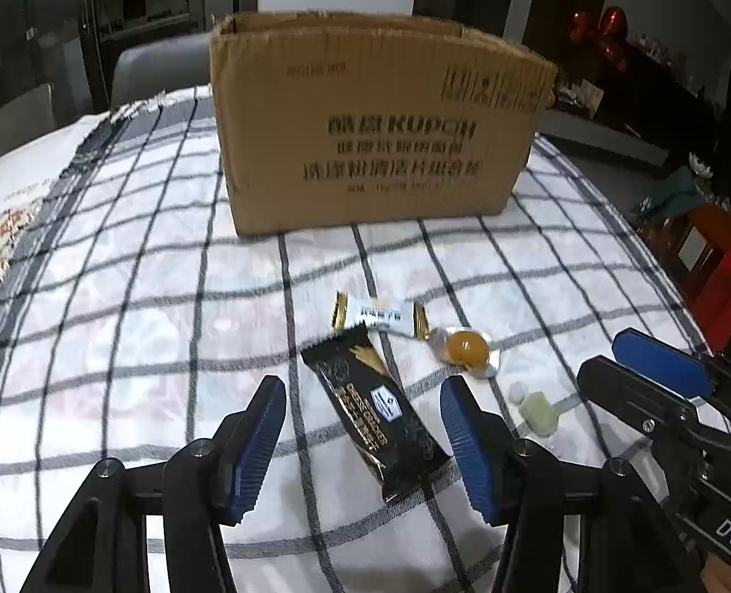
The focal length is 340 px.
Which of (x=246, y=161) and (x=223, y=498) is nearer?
(x=223, y=498)

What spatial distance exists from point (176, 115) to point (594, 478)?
1.922ft

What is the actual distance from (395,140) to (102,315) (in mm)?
239

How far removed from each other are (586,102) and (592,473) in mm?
2789

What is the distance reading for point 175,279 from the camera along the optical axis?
21.8cm

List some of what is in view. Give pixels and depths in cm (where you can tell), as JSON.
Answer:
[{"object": "red chair", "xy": [727, 273]}, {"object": "checked cloth", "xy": [117, 307], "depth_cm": 19.7}, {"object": "orange jelly", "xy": [464, 348], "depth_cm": 19.1}, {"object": "black bar wrapper", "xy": [372, 409], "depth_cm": 16.7}, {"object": "open cardboard box", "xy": [379, 123], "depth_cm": 19.4}]

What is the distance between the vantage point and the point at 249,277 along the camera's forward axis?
22.4 centimetres

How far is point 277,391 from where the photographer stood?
112 mm

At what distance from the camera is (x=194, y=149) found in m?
0.335

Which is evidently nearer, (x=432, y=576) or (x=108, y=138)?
(x=432, y=576)

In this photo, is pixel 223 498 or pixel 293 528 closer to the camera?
pixel 223 498

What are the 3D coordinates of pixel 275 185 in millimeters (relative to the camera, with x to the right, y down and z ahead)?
(-60, -74, 214)

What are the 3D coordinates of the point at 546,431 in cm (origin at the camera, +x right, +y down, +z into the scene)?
(10.6, 7.9, 16.9)

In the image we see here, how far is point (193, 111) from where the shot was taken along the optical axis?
415 mm

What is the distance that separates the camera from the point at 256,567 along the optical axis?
0.117 metres

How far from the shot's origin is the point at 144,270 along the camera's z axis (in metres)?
0.220

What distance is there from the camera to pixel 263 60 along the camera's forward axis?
14.4 centimetres

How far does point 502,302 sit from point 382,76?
17.1 cm
